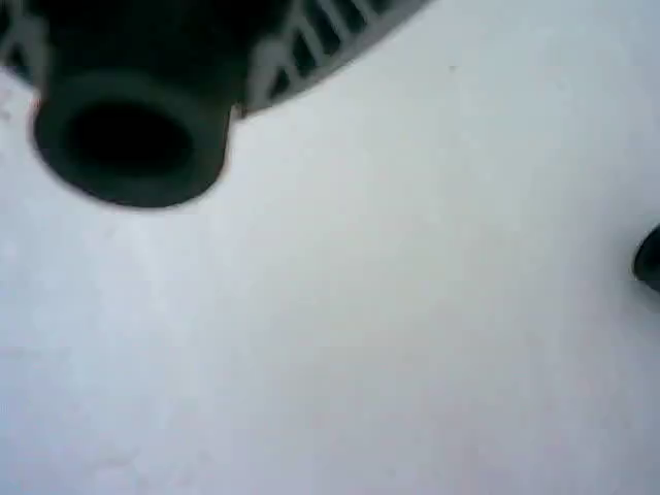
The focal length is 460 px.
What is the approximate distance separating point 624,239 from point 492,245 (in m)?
0.059

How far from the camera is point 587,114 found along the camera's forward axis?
0.699 feet

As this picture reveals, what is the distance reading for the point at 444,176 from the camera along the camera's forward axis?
0.745ft

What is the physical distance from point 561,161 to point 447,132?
54 mm

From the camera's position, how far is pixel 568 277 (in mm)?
222

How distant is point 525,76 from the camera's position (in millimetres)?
216

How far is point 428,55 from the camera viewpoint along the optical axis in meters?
0.222

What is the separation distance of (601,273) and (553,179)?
50 millimetres

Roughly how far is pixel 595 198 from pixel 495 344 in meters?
0.084

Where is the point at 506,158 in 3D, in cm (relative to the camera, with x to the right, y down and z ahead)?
(7.8, -4.2, 22.1)

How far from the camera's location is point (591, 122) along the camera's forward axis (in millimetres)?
213

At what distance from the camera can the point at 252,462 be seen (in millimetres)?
265

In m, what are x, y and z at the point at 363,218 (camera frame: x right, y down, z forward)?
(0.011, -0.015, 0.236)

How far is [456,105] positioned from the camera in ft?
0.729

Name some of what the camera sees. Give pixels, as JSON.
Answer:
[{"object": "black sleeve", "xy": [129, 139]}]
